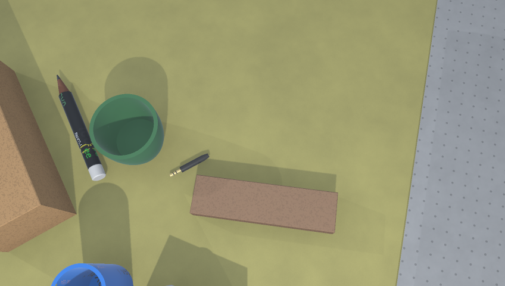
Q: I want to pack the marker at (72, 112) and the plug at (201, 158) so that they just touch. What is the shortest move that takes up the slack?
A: Around 7.2 centimetres
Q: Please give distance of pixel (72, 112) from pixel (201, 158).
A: Around 16.1 centimetres
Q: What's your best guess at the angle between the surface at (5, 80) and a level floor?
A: Around 90 degrees
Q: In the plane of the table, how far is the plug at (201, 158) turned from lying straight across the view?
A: Around 29 degrees
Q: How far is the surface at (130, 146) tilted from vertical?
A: Around 90 degrees
